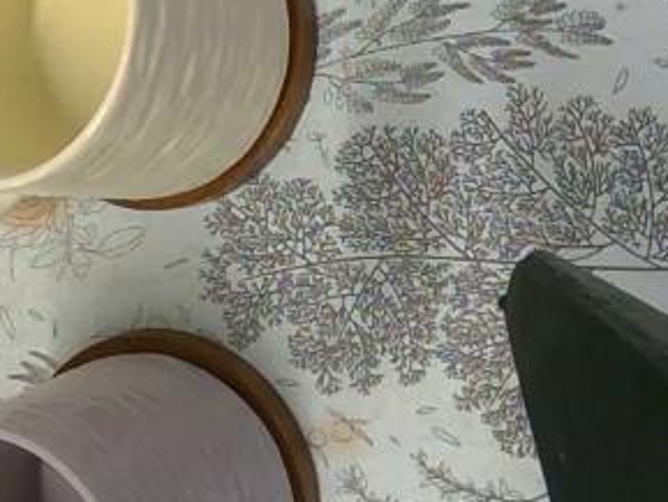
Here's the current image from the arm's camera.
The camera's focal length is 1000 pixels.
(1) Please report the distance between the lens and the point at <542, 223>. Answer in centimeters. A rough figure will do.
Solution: 30
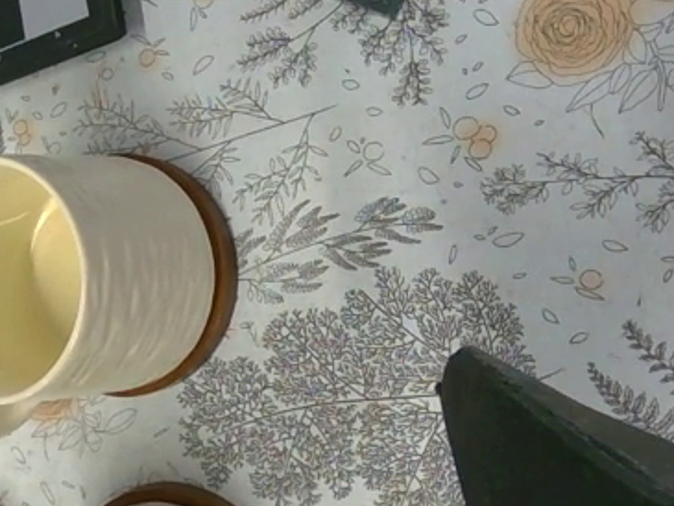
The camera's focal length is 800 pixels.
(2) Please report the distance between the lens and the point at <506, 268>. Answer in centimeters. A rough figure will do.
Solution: 31
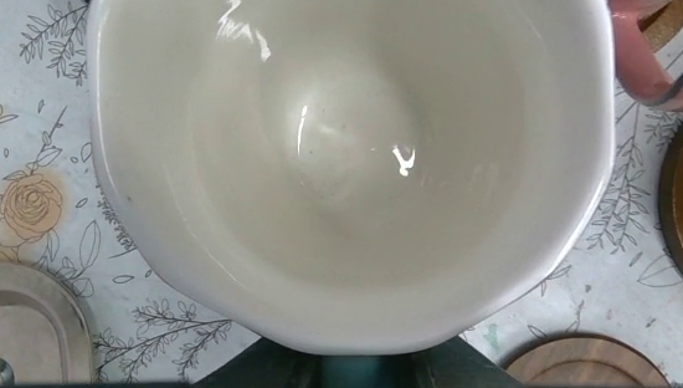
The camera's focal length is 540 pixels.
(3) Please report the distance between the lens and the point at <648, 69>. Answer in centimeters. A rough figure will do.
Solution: 16
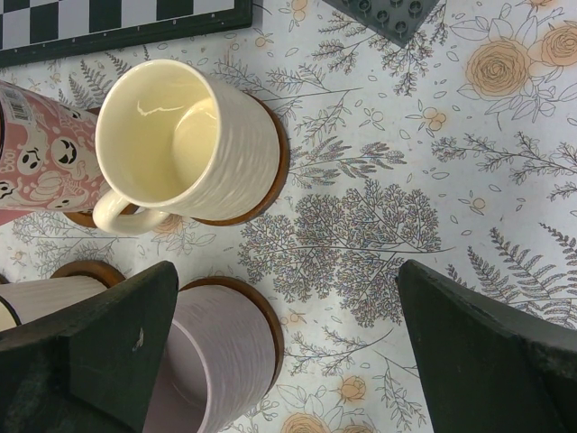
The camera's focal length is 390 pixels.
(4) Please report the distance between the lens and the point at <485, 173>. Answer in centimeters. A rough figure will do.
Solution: 26
